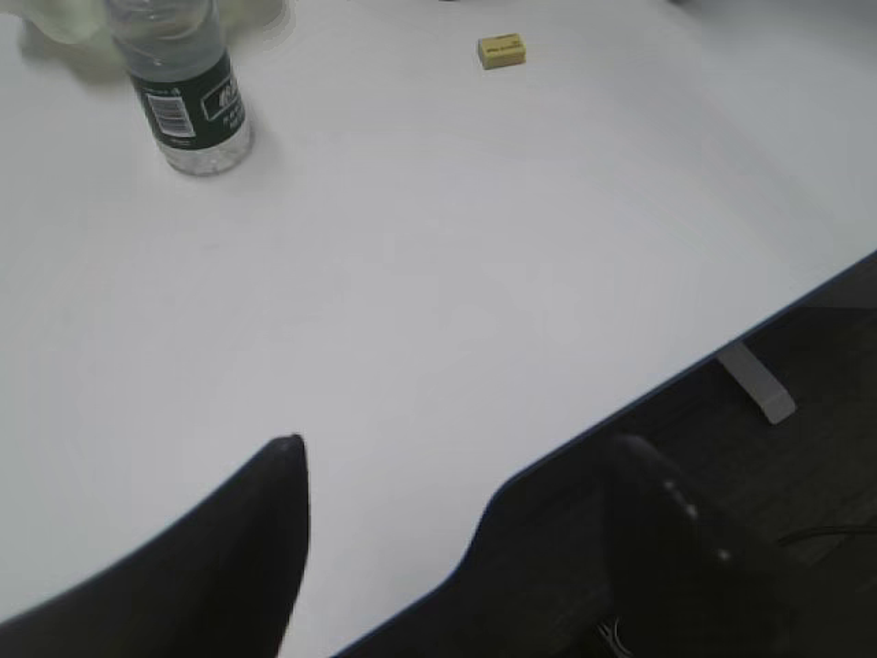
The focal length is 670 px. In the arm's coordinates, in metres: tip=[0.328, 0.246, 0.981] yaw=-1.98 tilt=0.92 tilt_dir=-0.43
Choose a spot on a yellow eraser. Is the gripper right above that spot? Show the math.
Yellow eraser: at (498, 51)
Going straight down, the gripper lands at: (428, 632)
Error right in the image ≈ 0.045 m
Error up in the image ≈ 0.384 m
Image right, in the arm's axes = (cos(yaw), sin(yaw)) = (cos(-1.98), sin(-1.98)) = (-0.398, -0.917)
Image up, in the arm's axes = (-sin(yaw), cos(yaw)) = (0.917, -0.398)
Move = error right · image right + error up · image up = 0.045 · (-0.398, -0.917) + 0.384 · (0.917, -0.398) = (0.334, -0.194) m
New position = tip + move = (0.328, 0.246) + (0.334, -0.194) = (0.662, 0.052) m
Distance to move = √(0.334² + (-0.194)²) = 0.386 m
Lined up (within 0.02 m)? 0.386 ≥ 0.02, so no
